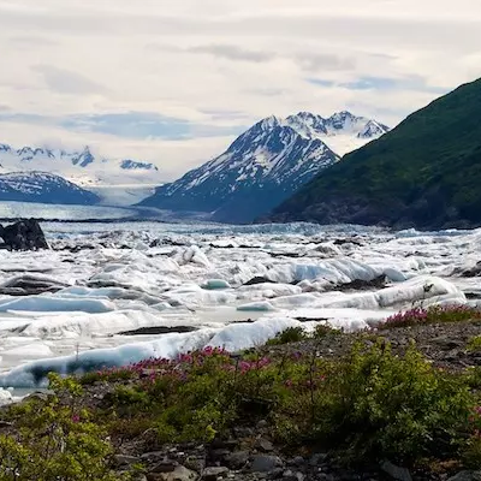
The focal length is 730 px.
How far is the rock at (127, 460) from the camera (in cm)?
896.5
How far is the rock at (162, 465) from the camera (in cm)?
857.0
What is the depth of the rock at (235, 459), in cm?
864.5
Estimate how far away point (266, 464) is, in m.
8.352
